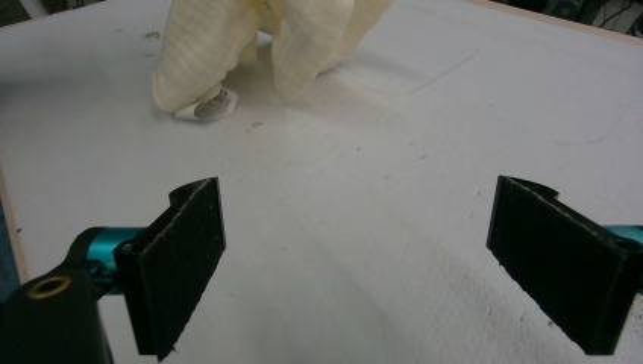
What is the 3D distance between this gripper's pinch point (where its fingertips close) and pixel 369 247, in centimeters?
7.0

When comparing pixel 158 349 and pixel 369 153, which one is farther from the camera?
pixel 369 153

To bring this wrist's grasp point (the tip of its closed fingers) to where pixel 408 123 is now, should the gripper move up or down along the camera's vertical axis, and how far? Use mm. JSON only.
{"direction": "up", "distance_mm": 50}

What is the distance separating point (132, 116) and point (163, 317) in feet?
0.833

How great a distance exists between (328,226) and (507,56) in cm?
26.0

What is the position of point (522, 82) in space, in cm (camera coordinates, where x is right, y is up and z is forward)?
(17.3, 8.5, 28.1)

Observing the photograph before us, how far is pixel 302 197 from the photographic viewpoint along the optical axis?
0.201m

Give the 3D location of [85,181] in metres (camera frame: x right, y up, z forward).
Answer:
(-0.159, 0.000, 0.222)

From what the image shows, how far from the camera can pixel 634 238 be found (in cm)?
6.9

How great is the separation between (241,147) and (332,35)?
0.325 ft

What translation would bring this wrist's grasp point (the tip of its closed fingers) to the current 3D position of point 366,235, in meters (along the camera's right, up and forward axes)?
(0.016, -0.023, 0.068)

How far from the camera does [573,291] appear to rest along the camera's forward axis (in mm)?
71

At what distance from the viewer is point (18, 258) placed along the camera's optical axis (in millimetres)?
181

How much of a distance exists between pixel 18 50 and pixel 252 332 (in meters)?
0.447

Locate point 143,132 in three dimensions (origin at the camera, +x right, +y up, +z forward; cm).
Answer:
(-13.9, 3.8, 25.6)

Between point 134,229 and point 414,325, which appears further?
point 414,325

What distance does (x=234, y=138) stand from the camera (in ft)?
0.804

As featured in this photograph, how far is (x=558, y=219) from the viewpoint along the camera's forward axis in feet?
0.245

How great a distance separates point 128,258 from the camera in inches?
2.46

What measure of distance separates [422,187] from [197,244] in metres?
0.151

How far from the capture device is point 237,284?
0.163 meters

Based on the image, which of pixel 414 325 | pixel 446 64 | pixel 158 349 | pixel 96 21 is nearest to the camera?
pixel 158 349

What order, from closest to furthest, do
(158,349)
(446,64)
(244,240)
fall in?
(158,349), (244,240), (446,64)

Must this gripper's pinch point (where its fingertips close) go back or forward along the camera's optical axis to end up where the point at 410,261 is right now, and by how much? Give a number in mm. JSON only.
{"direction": "forward", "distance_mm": 55}

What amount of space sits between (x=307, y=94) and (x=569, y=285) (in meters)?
0.241

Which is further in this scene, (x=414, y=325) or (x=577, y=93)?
(x=577, y=93)

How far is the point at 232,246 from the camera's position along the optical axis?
0.587ft
